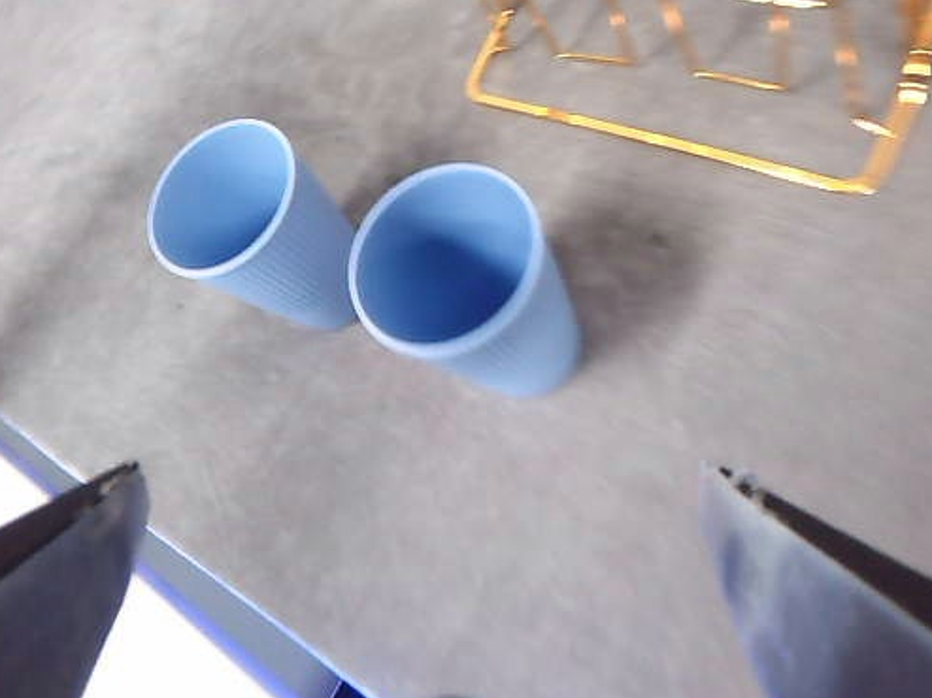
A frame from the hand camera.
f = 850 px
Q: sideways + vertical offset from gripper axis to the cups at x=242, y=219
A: It's 10.7 centimetres to the left and 4.3 centimetres down in the gripper's frame.
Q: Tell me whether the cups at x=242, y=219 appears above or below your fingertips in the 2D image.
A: The cups at x=242, y=219 appears above the fingertips in the 2D image.
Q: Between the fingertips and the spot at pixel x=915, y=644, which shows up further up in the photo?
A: The fingertips are further up in the photo.
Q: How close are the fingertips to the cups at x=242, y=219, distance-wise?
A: Looks like 35.4 centimetres.
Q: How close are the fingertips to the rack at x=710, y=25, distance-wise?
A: Looks like 39.1 centimetres.
